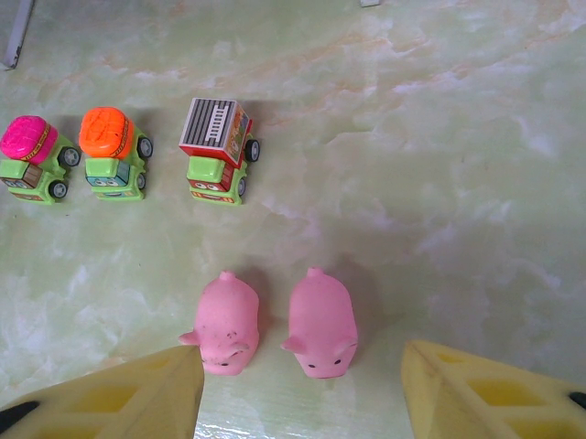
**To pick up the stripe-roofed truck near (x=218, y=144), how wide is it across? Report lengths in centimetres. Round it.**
Approx. 4 cm.

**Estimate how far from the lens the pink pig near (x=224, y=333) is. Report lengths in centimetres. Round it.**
Approx. 16 cm.

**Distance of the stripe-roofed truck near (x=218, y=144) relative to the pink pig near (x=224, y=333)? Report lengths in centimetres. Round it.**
Approx. 9 cm.

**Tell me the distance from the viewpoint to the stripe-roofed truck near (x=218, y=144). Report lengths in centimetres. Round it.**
Approx. 18 cm.

